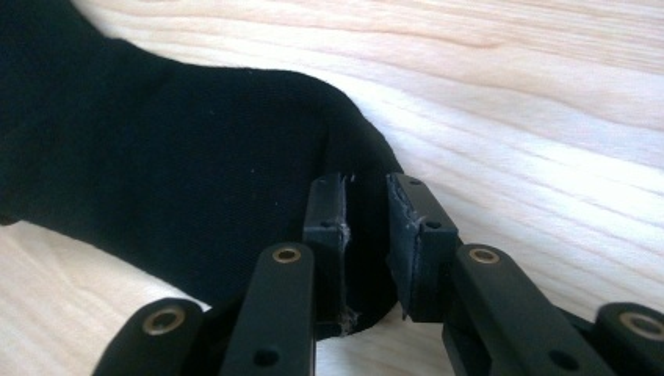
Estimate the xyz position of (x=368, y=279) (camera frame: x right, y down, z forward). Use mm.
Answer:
(10, 24, 89)

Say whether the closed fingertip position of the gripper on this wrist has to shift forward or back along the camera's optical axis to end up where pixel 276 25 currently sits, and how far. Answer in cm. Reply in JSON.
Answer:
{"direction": "forward", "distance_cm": 3.5}

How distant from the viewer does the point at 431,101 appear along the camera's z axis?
12.2 cm

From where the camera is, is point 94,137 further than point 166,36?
No

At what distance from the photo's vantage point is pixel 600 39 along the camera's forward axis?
115 millimetres

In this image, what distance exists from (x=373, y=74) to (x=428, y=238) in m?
0.080

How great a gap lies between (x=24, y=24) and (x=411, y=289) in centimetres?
21.9

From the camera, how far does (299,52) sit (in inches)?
5.54

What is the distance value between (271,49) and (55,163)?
0.335 feet

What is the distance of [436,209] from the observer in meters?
0.077

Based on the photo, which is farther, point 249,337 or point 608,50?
point 608,50

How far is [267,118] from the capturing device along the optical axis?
116 millimetres

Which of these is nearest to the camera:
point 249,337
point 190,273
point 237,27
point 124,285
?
point 249,337

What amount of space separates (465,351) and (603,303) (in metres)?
0.059

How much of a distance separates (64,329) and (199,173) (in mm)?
84

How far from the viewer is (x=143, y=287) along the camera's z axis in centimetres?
12.2

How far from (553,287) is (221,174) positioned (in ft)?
0.354

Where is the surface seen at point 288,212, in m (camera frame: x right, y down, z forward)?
(-0.013, 0.007, 0.101)

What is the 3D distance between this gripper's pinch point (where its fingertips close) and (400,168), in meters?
0.019

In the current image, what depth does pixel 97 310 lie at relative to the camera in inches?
5.10

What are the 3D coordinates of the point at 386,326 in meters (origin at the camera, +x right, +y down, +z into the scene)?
(0.016, 0.040, 0.099)

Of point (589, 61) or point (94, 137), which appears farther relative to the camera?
point (94, 137)

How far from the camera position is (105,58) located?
0.155 metres

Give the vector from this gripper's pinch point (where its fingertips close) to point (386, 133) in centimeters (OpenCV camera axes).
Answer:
(1.1, -2.6, 1.0)

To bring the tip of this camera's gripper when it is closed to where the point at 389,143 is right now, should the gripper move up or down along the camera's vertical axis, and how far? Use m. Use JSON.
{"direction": "up", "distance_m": 0.022}

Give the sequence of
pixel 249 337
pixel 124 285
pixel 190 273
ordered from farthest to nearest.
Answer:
1. pixel 124 285
2. pixel 190 273
3. pixel 249 337

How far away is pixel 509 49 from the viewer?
0.121 metres
